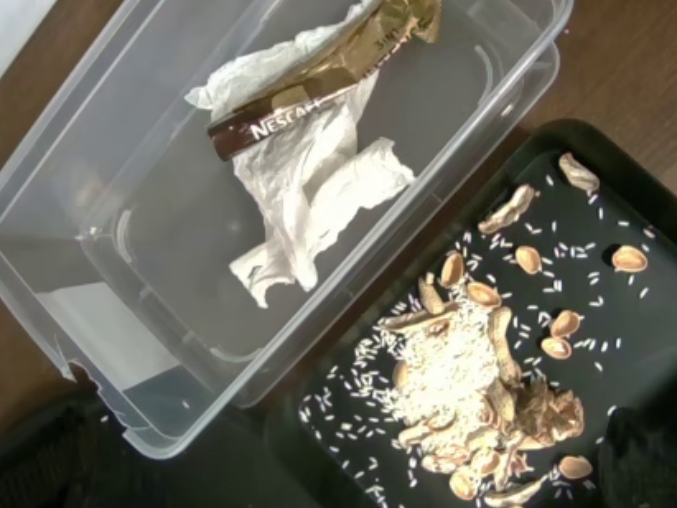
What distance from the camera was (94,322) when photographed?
1.098ft

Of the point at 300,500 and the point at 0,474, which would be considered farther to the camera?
the point at 300,500

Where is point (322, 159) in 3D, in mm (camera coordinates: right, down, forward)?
(-10, -58, 329)

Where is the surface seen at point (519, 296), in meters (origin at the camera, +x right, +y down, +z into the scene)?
(0.113, 0.026, 0.333)

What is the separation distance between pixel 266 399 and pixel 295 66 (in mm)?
229

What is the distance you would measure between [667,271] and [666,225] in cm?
2.7

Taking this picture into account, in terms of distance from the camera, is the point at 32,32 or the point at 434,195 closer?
the point at 434,195

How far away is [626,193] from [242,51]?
270 mm

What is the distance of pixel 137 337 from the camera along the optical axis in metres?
0.357

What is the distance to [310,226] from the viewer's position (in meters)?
0.330

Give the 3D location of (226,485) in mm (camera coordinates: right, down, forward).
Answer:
(-79, 163, 381)

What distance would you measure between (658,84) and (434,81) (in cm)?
13.3

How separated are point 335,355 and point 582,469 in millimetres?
167

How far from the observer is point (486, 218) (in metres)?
0.336

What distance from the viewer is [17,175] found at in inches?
12.10

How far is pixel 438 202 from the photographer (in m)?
0.345

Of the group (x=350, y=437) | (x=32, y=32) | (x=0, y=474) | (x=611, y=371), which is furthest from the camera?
(x=32, y=32)

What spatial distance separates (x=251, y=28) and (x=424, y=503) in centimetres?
34.1

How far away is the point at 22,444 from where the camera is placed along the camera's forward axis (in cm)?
7.7

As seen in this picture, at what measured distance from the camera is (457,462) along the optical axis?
34.2 centimetres

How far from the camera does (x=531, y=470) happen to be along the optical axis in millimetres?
332

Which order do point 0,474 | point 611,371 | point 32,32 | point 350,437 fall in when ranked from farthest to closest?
point 32,32
point 350,437
point 611,371
point 0,474

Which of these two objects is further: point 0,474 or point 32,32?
point 32,32
